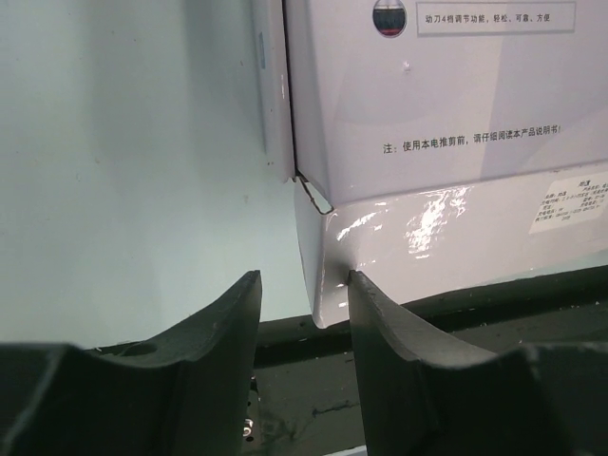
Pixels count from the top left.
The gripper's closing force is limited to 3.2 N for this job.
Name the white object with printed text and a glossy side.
A cardboard box

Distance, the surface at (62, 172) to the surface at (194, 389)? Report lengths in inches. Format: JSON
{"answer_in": 7.2}

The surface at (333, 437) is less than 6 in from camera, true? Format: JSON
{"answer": false}

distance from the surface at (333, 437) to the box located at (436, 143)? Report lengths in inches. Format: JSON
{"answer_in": 11.6}

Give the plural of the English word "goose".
Geese

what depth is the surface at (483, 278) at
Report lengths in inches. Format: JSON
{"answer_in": 8.3}

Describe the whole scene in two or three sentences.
A white cardboard box with Chinese text printed on it sits on a pale surface, seen from above. Two dark gripper fingers reach in from the bottom of the view near one corner of the box. A dark area lies beyond the edge of the pale surface.

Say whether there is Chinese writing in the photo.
Yes, there is.

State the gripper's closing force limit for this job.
3.2 N

